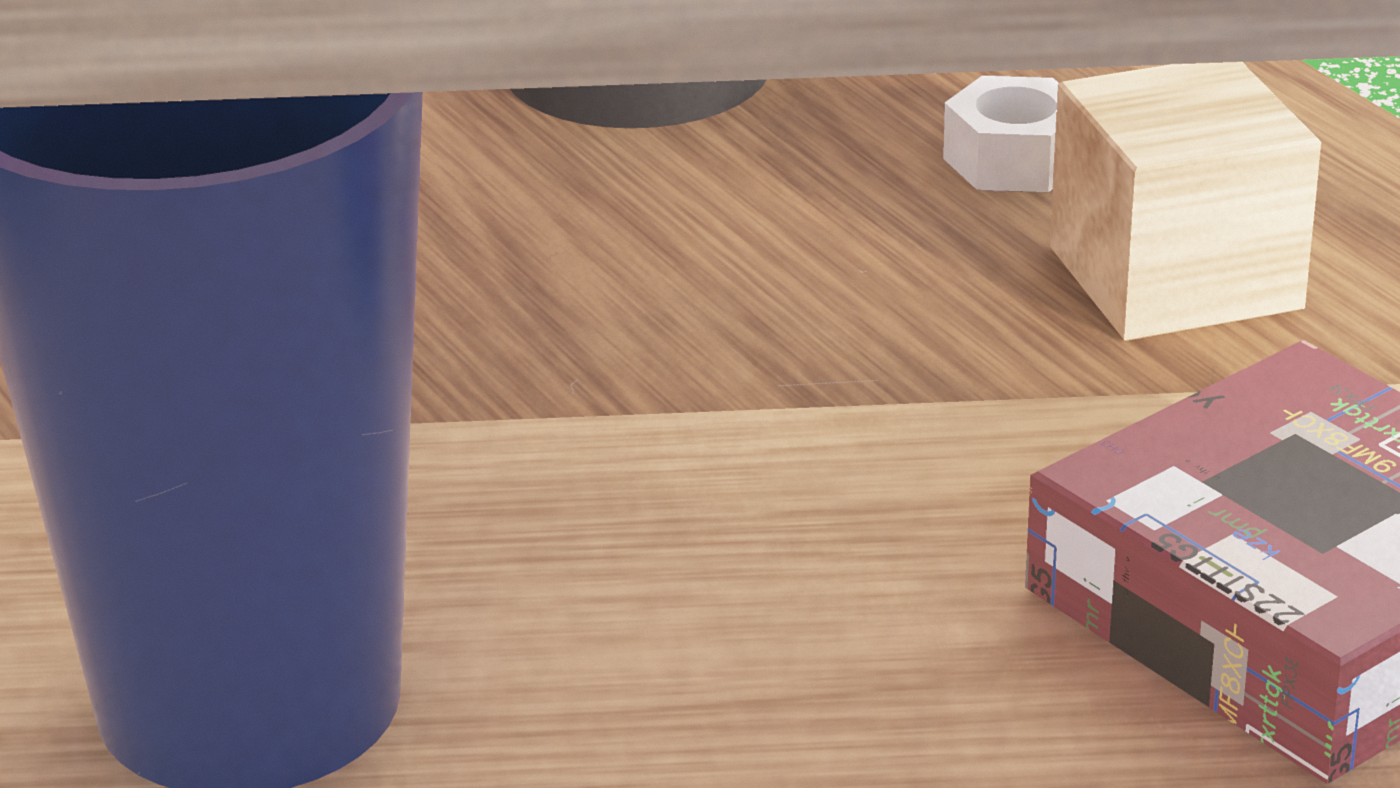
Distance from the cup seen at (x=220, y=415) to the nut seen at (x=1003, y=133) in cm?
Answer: Approximately 26.3 cm.
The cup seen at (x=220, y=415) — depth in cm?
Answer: Approximately 45.7 cm.
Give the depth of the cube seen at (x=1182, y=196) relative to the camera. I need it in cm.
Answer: Approximately 62.2 cm.
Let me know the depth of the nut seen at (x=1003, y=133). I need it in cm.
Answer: Approximately 68.0 cm.
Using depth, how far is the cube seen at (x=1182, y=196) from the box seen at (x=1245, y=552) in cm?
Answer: Approximately 12.8 cm.
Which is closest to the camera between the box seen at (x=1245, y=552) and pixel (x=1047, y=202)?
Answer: The box seen at (x=1245, y=552).
